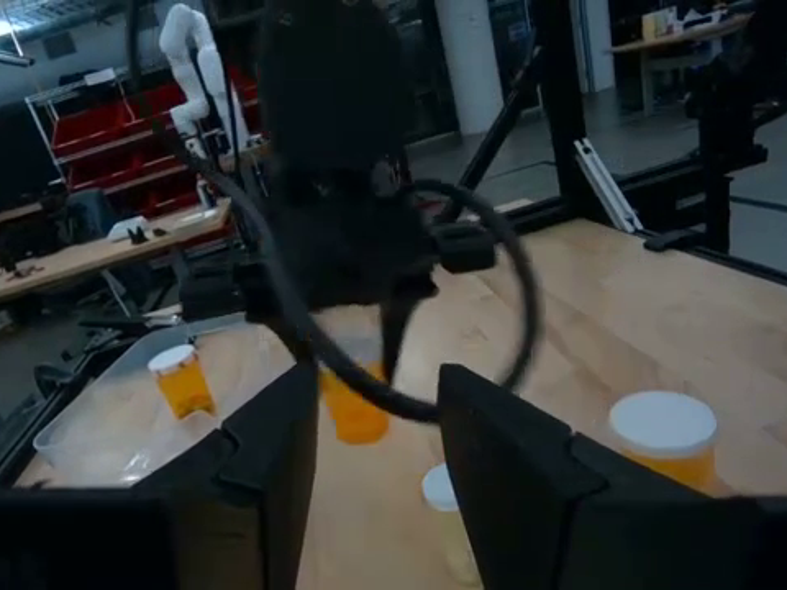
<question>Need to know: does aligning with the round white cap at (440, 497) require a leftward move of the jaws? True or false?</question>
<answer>False</answer>
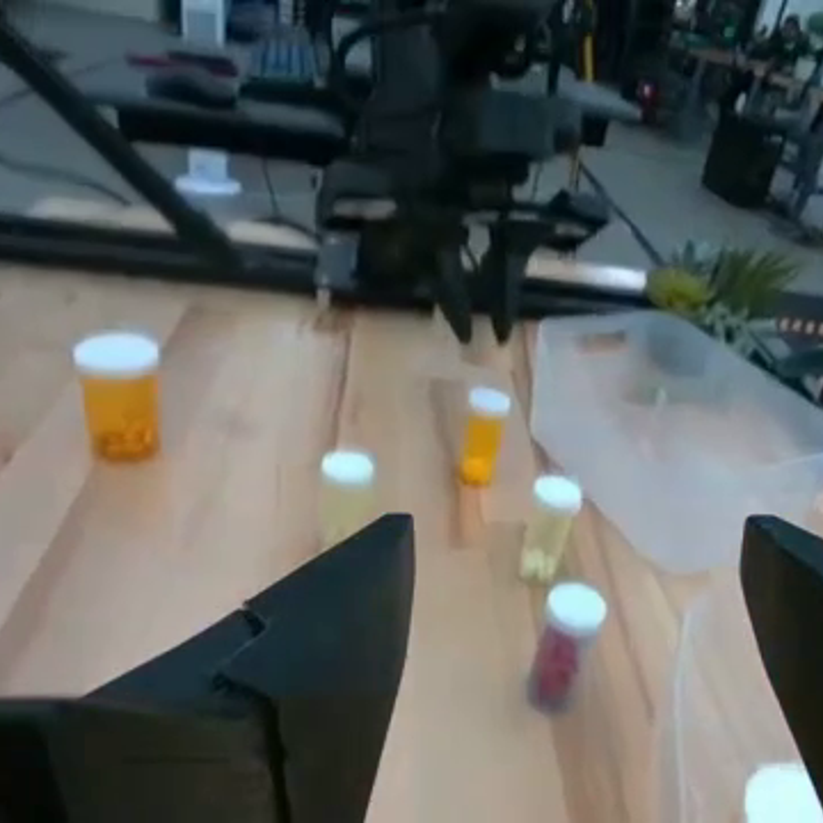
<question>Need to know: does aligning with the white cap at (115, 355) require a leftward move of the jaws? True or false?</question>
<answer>True</answer>
